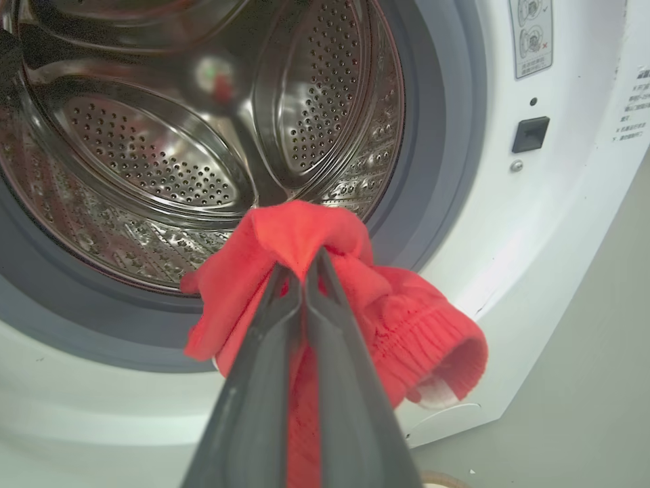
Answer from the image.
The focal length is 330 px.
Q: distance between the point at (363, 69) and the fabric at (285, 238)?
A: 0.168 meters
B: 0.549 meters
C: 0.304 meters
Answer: B
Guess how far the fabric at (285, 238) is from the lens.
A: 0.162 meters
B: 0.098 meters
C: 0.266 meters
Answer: B
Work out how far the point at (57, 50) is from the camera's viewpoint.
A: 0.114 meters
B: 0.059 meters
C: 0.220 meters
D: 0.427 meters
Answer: D
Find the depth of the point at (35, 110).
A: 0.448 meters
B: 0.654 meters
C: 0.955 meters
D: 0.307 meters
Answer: A
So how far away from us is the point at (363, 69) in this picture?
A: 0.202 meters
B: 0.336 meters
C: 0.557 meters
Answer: C
